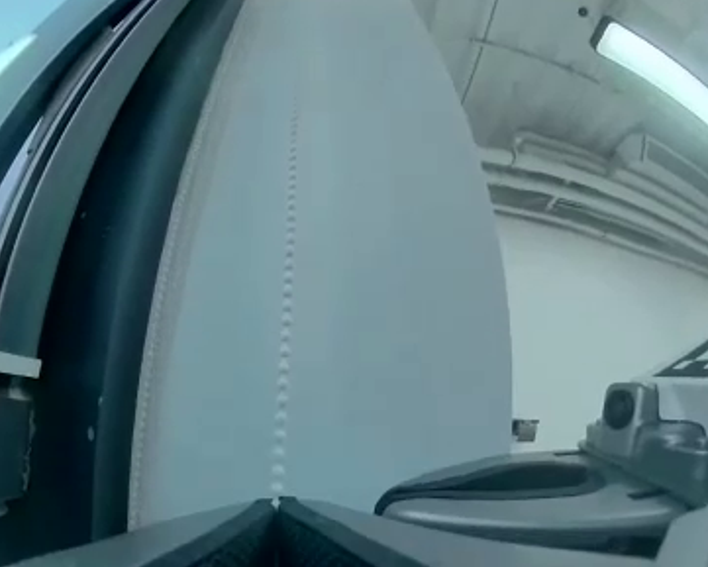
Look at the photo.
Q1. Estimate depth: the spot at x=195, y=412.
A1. 5.7 inches

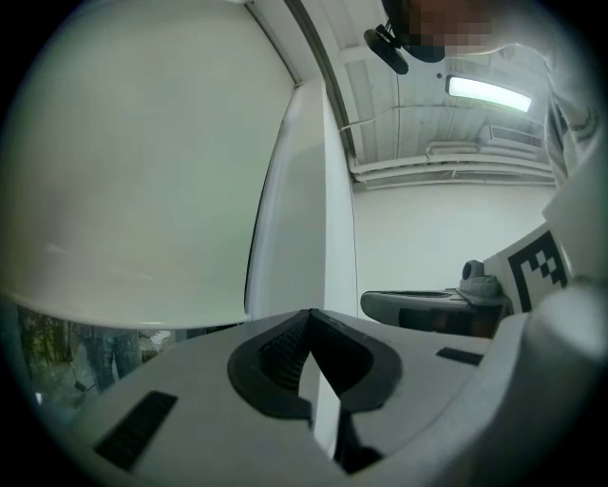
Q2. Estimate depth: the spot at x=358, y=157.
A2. 60.7 inches

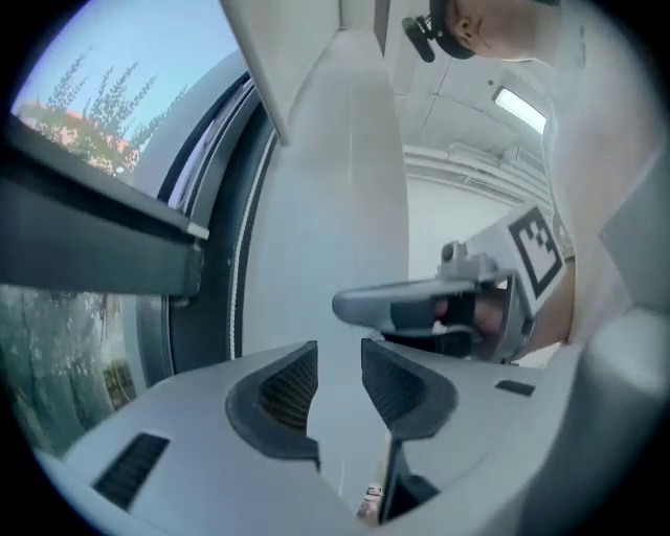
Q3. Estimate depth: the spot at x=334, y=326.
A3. 7.9 inches

